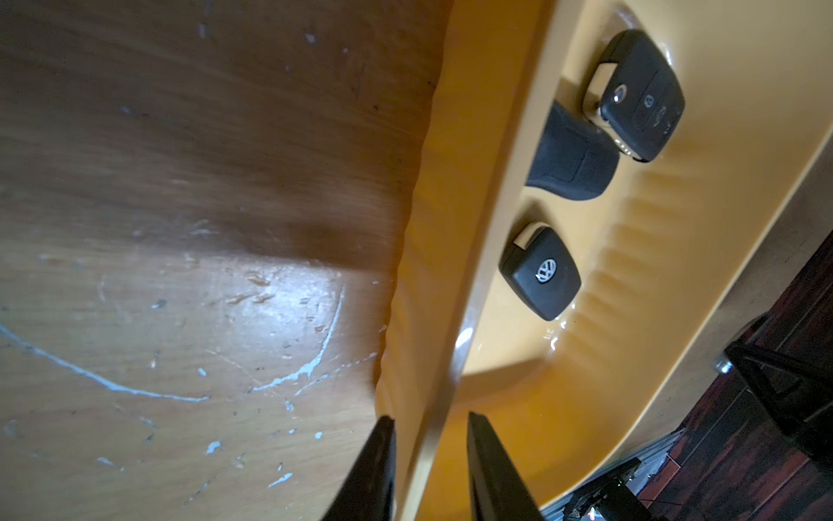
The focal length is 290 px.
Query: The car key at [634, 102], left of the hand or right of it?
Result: right
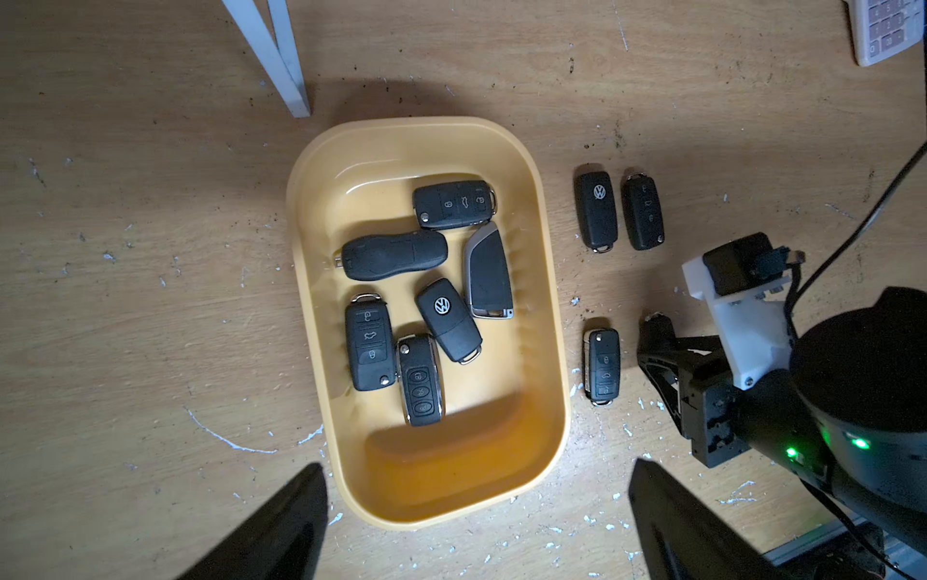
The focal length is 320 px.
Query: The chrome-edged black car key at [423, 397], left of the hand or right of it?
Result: left
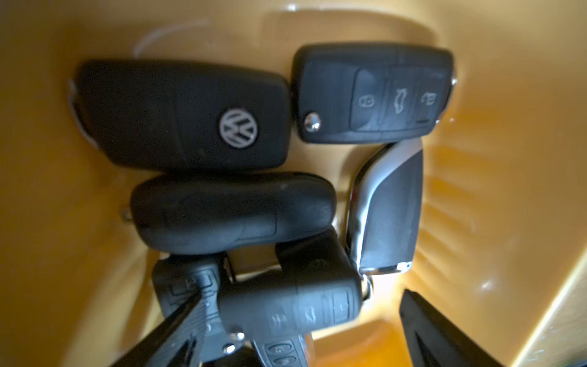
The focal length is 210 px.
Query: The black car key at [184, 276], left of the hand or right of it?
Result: left
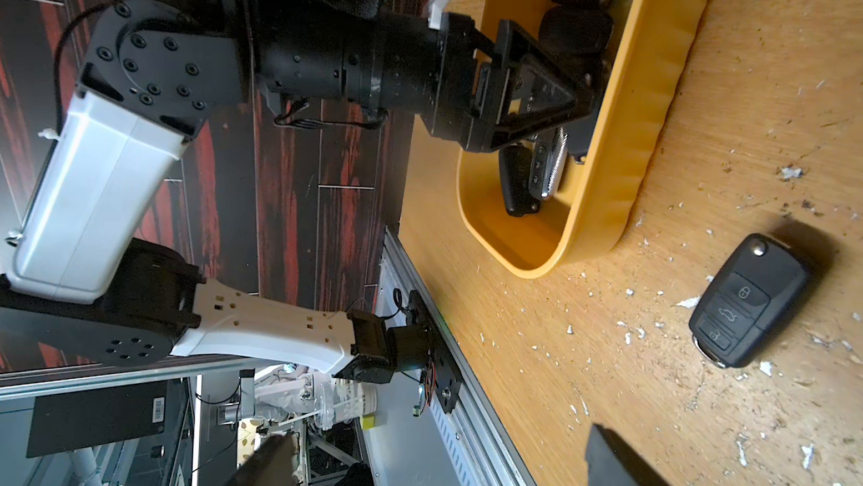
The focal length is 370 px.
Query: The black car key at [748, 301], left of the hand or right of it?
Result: right
